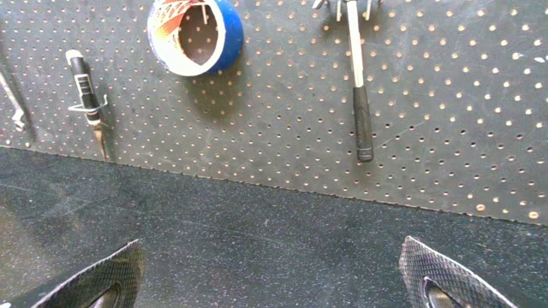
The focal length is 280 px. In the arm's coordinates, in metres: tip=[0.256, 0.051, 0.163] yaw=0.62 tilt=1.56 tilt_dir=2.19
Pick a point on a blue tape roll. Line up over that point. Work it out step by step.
Blue tape roll: pixel (195, 33)
Where the gripper would land: below the image
Error right in the image ≈ -0.098 m
Error up in the image ≈ 0.293 m
Image right, in the arm's axes = (cos(yaw), sin(yaw)) = (cos(0.62), sin(0.62)) = (0.814, 0.581)
Image up, in the arm's axes = (-sin(yaw), cos(yaw)) = (-0.581, 0.814)
Move = error right × image right + error up × image up = -0.098 × (0.814, 0.581) + 0.293 × (-0.581, 0.814) = (-0.250, 0.182) m
Target = tip + move = (0.256, 0.051) + (-0.250, 0.182) = (0.006, 0.233) m
Length of the move = √((-0.250)² + 0.182²) = 0.309 m
Lined up to begin with (within 0.02 m)? 0.309 ≥ 0.02, so no
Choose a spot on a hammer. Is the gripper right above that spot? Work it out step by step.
Hammer: pixel (359, 72)
Where the gripper would land: below the image
Error right in the image ≈ 0.088 m
Error up in the image ≈ 0.236 m
Image right, in the arm's axes = (cos(yaw), sin(yaw)) = (cos(0.62), sin(0.62)) = (0.814, 0.581)
Image up, in the arm's axes = (-sin(yaw), cos(yaw)) = (-0.581, 0.814)
Move = error right × image right + error up × image up = 0.088 × (0.814, 0.581) + 0.236 × (-0.581, 0.814) = (-0.065, 0.243) m
Target = tip + move = (0.256, 0.051) + (-0.065, 0.243) = (0.191, 0.294) m
Length of the move = √((-0.065)² + 0.243²) = 0.252 m
Lined up (within 0.02 m)? 0.252 ≥ 0.02, so no
